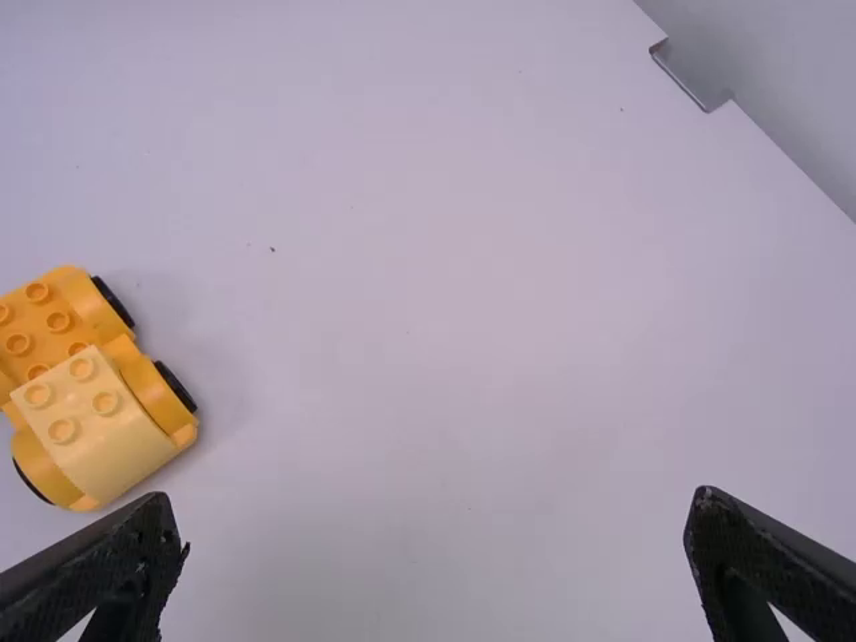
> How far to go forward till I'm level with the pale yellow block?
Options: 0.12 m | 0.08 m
0.08 m
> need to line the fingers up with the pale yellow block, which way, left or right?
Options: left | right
left
